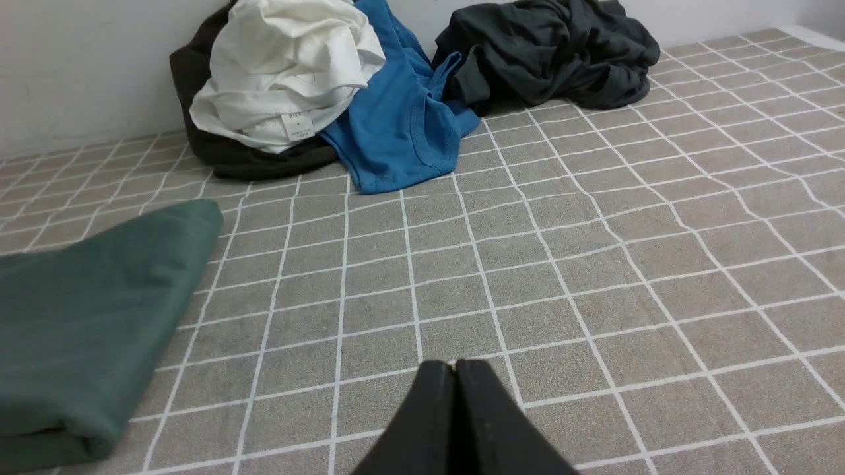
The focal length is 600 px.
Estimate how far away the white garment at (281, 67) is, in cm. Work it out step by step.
Actual size ≈ 15.6 cm
Edge pixels: (214, 43), (354, 93)
Size in pixels = √((354 - 214)² + (93 - 43)²) = 149 px
Depth = focal length · actual size / size in pixels = 600 · 15.6 / 149 = 62.8 cm
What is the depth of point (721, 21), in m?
0.755
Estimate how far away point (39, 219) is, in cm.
61.8
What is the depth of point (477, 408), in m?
0.093
